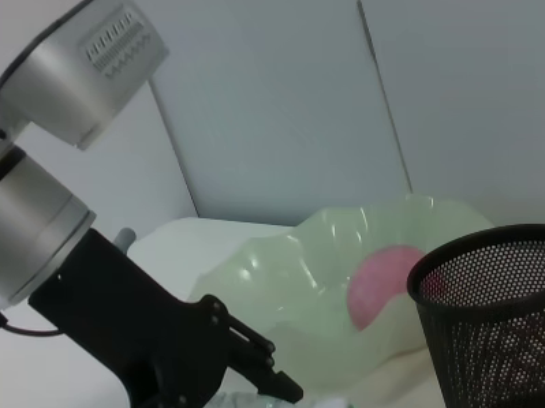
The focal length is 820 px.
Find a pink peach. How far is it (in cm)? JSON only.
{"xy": [383, 277], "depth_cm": 53.5}
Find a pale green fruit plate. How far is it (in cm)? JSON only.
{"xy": [291, 277], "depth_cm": 65.1}
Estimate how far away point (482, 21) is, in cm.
57.4
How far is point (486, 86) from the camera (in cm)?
59.6
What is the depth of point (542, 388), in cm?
35.4
